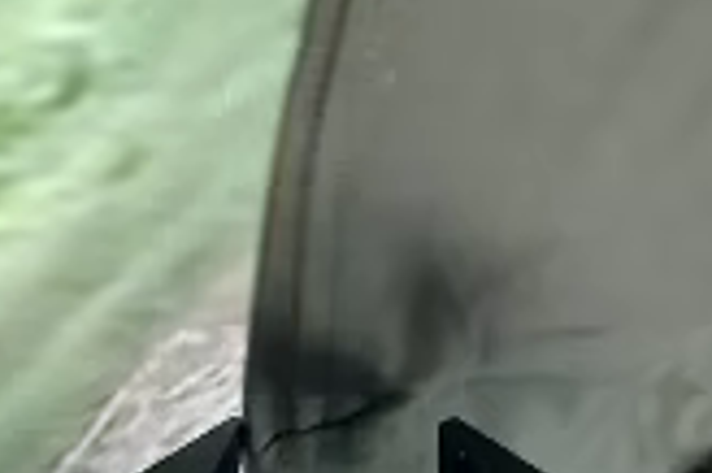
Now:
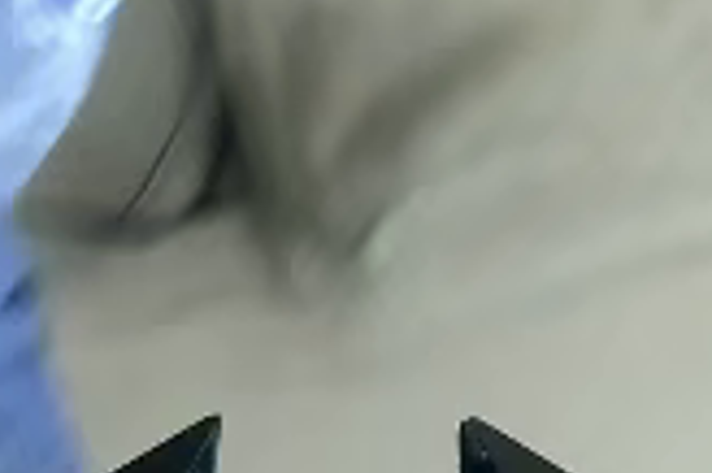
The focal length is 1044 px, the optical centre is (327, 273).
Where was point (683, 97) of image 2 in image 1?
out of view
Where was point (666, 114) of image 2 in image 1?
out of view
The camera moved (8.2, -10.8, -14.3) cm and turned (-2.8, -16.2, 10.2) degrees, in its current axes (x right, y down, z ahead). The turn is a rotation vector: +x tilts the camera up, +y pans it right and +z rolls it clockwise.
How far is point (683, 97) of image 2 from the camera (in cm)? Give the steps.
Match in image 1: out of view, so can't triangulate
Depth ≈ 30.5 cm
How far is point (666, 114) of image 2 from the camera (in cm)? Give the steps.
Match in image 1: out of view, so can't triangulate
Depth ≈ 30.6 cm
